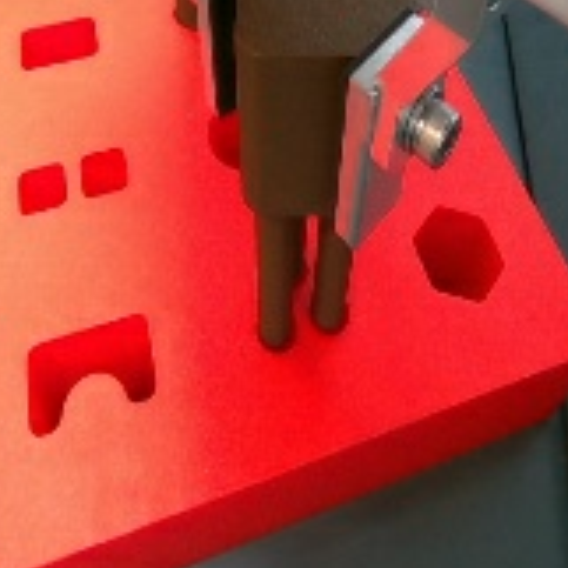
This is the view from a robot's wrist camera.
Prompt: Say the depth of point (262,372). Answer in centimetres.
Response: Approx. 19.1 cm

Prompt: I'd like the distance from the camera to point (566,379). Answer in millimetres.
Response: Approx. 214 mm

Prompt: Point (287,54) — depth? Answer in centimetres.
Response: Approx. 11.5 cm

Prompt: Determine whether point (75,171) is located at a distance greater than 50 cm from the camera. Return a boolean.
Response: False

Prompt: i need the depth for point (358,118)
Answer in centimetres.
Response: Approx. 11.5 cm

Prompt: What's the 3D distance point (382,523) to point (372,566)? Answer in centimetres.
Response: Approx. 1.3 cm

